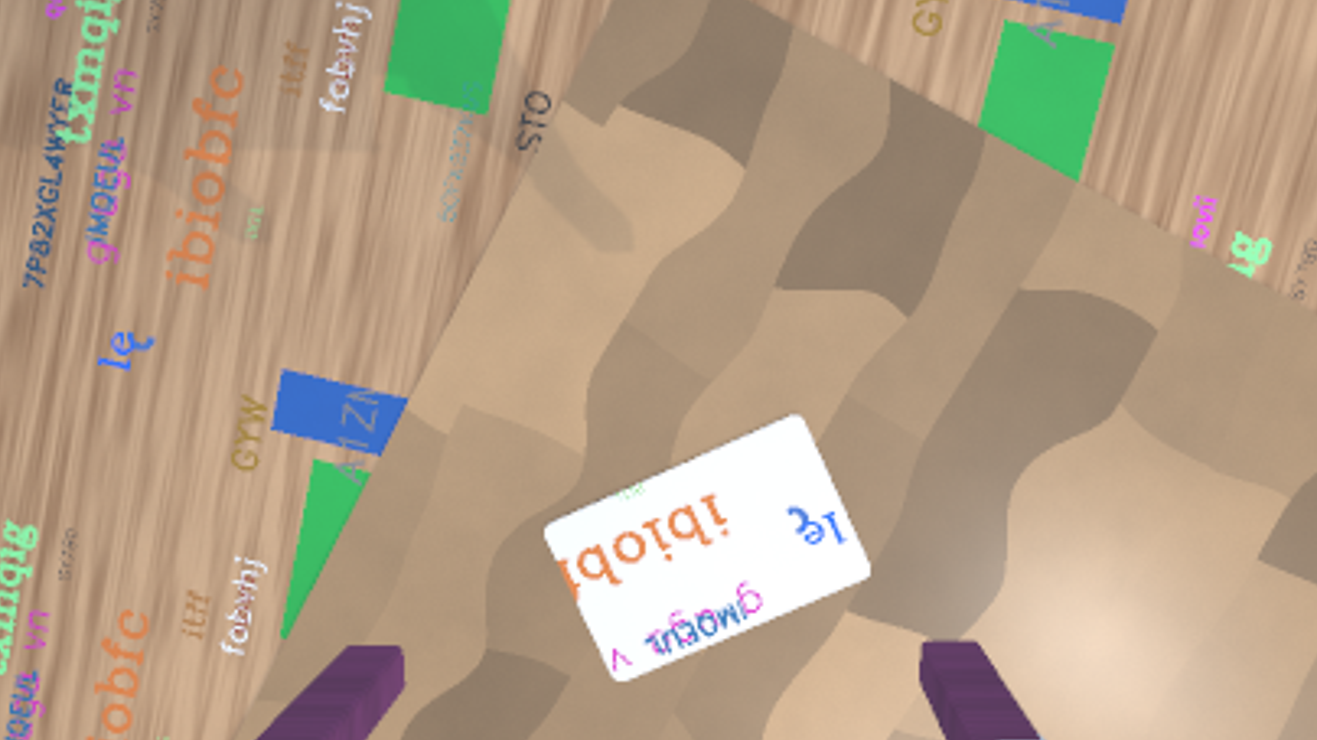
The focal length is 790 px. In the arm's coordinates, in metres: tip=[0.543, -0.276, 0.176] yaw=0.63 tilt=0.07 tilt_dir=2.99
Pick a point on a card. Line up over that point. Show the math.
Card: at (709, 549)
Where the gripper would land: (713, 483)
Offset right in the image ≈ -0.001 m
Offset up in the image ≈ -0.020 m
Image right, in the arm's axes = (cos(yaw), sin(yaw)) = (cos(0.63), sin(0.63)) = (0.808, 0.589)
Image up, in the arm's axes = (-sin(yaw), cos(yaw)) = (-0.589, 0.808)
Move = offset right · image right + offset up · image up = -0.001 · (0.808, 0.589) + (-0.020) · (-0.589, 0.808) = (0.011, -0.017) m
Goal = tip + move = (0.543, -0.276) + (0.011, -0.017) = (0.554, -0.293) m
Distance to move = √(0.011² + (-0.017)²) = 0.02025 m
Lined up before the move (within 0.02 m)? 0.02025 ≥ 0.02, so no
